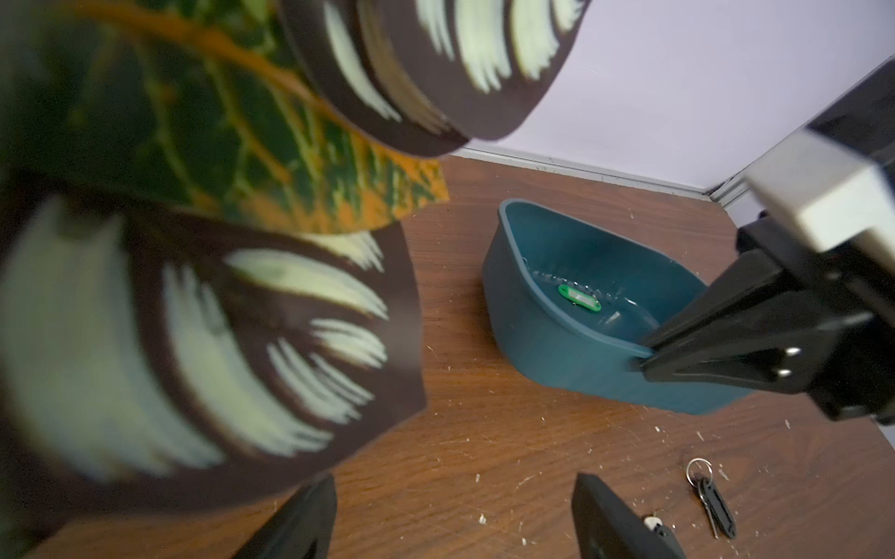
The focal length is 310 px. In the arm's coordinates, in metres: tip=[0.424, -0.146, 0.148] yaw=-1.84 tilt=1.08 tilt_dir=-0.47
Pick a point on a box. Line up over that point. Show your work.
Box: pixel (557, 358)
Spot straight below the gripper: (376, 500)
Error right in the image ≈ 0.095 m
Error up in the image ≈ 0.072 m
Image right, in the arm's axes = (cos(yaw), sin(yaw)) = (cos(-1.84), sin(-1.84)) = (-0.266, -0.964)
Image up, in the arm's axes = (-sin(yaw), cos(yaw)) = (0.964, -0.266)
Move = error right × image right + error up × image up = 0.095 × (-0.266, -0.964) + 0.072 × (0.964, -0.266) = (0.044, -0.111) m
New position = tip + move = (0.424, -0.146) + (0.044, -0.111) = (0.468, -0.257) m
Distance to move = √(0.044² + (-0.111)²) = 0.119 m
Lined up before the move (within 0.02 m)? 0.119 ≥ 0.02, so no
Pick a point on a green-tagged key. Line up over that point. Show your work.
Green-tagged key: pixel (578, 297)
Spot straight below the gripper: (376, 500)
Error right in the image ≈ 0.188 m
Error up in the image ≈ 0.174 m
Image right, in the arm's axes = (cos(yaw), sin(yaw)) = (cos(-1.84), sin(-1.84)) = (-0.266, -0.964)
Image up, in the arm's axes = (-sin(yaw), cos(yaw)) = (0.964, -0.266)
Move = error right × image right + error up × image up = 0.188 × (-0.266, -0.964) + 0.174 × (0.964, -0.266) = (0.118, -0.228) m
New position = tip + move = (0.424, -0.146) + (0.118, -0.228) = (0.542, -0.374) m
Distance to move = √(0.118² + (-0.228)²) = 0.257 m
Lined up before the move (within 0.02 m)? 0.257 ≥ 0.02, so no
